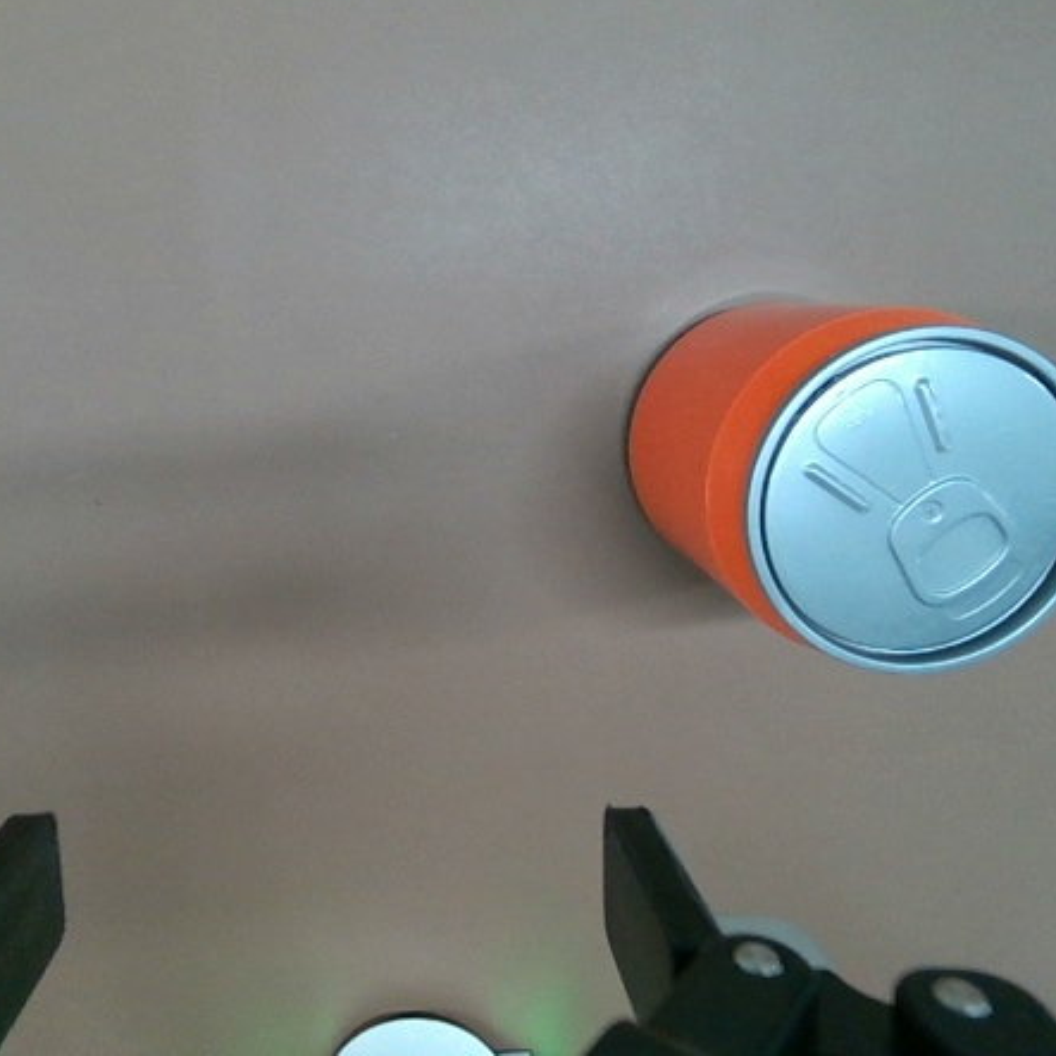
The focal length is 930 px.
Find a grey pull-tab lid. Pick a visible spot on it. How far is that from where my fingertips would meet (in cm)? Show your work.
Where the fingertips would meet: pixel (333, 823), depth ≈ 16.4 cm
Grey pull-tab lid: pixel (930, 482), depth ≈ 42.3 cm
Forward = object depth − fingertip depth = 42.3 − 16.4 = 25.9 cm
Right of the fingertips ≈ 25.9 cm
Down from the fingertips ≈ -6.2 cm
Straight-line distance = √(forward² + right² + down²) = √(25.9² + 25.9² + (-6.2)²) = 37.1 cm
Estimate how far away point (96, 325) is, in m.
0.611
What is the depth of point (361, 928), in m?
0.703
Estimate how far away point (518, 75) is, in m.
0.574
